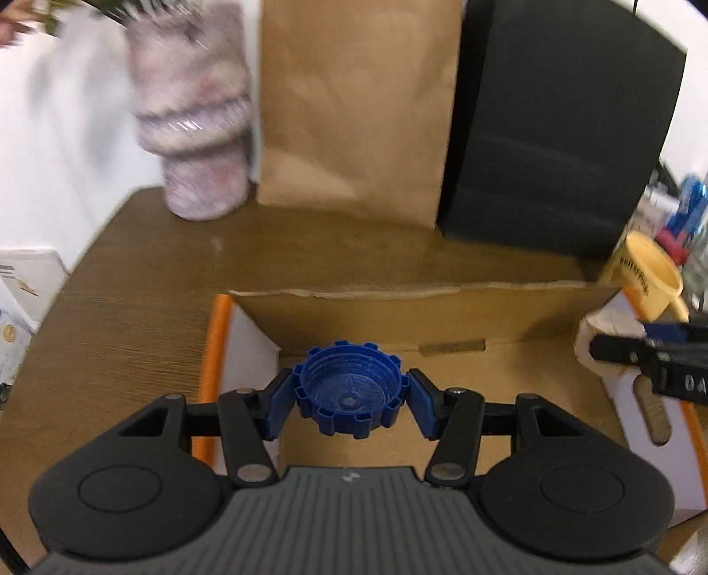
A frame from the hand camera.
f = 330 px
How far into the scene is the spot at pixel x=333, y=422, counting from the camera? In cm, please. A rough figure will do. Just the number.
12
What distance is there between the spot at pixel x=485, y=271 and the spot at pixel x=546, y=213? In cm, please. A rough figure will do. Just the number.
10
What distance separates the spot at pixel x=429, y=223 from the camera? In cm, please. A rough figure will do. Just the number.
36
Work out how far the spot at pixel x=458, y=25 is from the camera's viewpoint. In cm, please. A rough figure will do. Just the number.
22
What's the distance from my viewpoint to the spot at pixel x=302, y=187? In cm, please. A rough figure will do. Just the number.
35
